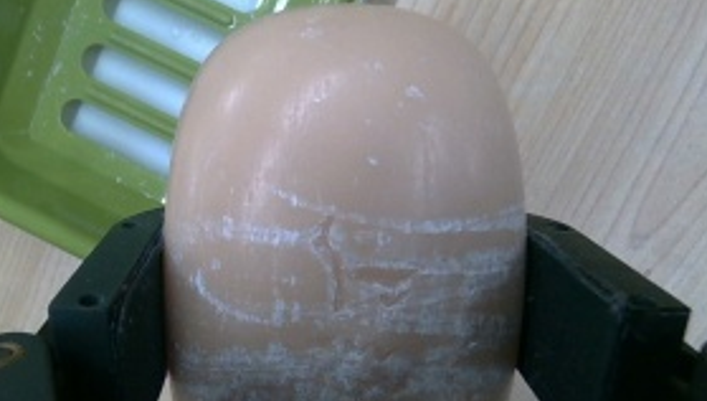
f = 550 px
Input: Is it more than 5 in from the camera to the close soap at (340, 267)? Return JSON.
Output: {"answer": false}
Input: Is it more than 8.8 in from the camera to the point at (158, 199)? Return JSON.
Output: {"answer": false}
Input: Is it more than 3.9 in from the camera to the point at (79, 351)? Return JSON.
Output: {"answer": false}
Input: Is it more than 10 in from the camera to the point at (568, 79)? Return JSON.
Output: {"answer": false}
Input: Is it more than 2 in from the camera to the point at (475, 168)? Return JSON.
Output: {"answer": true}
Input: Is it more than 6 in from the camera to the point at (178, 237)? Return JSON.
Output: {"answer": false}
